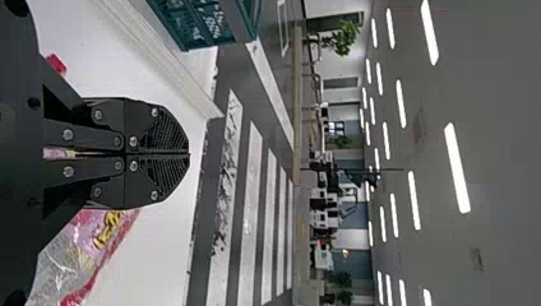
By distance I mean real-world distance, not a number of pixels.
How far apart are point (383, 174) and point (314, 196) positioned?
2.650m

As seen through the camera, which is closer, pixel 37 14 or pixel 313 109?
pixel 37 14

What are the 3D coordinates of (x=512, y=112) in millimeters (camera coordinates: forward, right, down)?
(2657, 2296, -378)

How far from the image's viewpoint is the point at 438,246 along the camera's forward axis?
15.327 feet

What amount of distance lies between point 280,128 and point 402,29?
156.97 inches

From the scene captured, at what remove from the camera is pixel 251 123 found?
11.769 feet

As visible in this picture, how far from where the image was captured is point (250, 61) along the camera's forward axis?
3.657 meters

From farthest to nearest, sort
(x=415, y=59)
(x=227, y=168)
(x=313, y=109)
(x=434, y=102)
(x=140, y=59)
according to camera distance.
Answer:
(x=313, y=109)
(x=415, y=59)
(x=434, y=102)
(x=227, y=168)
(x=140, y=59)

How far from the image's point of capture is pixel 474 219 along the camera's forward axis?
3440mm

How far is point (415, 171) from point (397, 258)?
330.9cm

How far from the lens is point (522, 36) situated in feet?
8.288

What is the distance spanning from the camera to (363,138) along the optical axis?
41.804 ft

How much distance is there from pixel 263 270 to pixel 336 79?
9.716 m

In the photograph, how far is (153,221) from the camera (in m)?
0.467

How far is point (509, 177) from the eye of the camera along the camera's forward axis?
2.714 metres

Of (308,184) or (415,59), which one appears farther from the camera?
(308,184)

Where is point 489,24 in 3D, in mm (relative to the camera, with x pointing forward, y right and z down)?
(3030, 2365, -1403)
